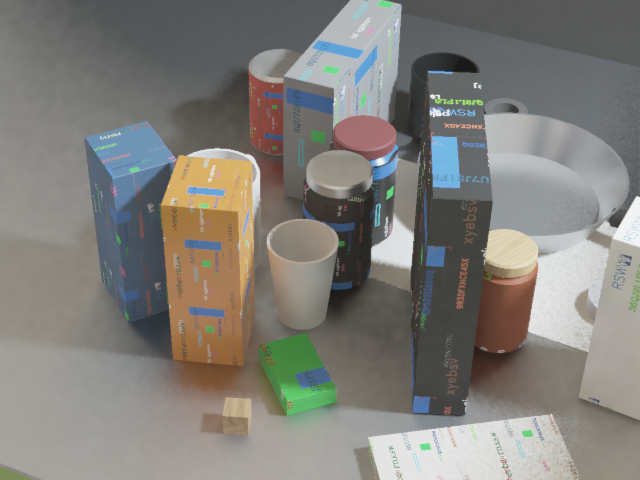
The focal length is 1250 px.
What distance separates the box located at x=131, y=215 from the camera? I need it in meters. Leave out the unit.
1.20
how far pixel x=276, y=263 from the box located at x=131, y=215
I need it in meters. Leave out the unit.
0.15
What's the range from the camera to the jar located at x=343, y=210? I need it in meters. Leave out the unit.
1.25
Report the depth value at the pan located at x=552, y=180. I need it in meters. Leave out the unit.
1.47
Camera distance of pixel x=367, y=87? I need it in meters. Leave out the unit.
1.44
